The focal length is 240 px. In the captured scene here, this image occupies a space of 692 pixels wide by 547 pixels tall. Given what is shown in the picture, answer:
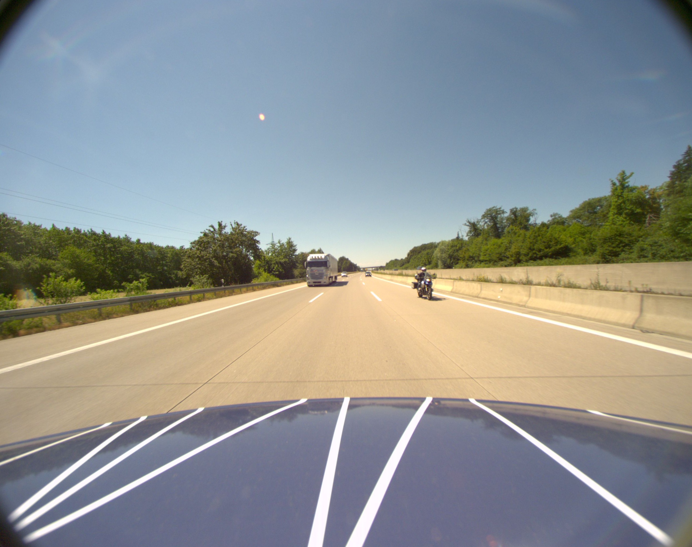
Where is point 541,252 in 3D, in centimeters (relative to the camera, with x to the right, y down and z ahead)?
(3252, -390, 4065)

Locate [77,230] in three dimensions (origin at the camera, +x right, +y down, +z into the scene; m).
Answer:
(-77.55, -13.11, 69.86)

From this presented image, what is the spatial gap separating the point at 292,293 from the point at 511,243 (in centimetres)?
4846

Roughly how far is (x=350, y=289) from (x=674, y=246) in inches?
1344

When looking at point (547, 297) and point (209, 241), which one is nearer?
point (547, 297)

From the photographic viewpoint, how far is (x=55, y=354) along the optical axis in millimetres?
5457

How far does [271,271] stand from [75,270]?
167 feet

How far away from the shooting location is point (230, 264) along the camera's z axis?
1123 inches

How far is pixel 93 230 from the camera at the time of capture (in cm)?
7529

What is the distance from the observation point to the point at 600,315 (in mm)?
6649

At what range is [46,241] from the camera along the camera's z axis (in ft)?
197

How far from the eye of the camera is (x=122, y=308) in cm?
1107

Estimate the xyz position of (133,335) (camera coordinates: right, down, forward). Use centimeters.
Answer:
(-632, 173, 719)

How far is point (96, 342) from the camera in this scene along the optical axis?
6.35 m

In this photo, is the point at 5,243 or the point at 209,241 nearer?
the point at 209,241

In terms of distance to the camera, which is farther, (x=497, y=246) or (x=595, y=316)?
(x=497, y=246)

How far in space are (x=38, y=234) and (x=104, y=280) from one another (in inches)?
652

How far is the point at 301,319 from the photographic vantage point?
889 centimetres

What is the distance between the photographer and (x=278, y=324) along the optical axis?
8.06m

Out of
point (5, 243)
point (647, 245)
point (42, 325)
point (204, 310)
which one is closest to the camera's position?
point (42, 325)

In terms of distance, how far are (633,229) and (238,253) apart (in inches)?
1839

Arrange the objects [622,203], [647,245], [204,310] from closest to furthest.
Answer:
[204,310] → [647,245] → [622,203]

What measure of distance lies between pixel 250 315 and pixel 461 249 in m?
73.2
